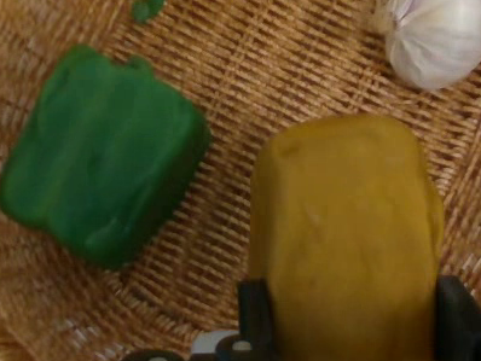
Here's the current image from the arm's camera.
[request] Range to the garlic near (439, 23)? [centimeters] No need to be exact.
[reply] Close to 29 cm.
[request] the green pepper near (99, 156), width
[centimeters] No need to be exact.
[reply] Something like 7 cm.
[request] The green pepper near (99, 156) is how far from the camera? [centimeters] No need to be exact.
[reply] Maybe 28 cm.
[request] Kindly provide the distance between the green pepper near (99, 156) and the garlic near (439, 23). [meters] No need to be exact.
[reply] approx 0.15 m
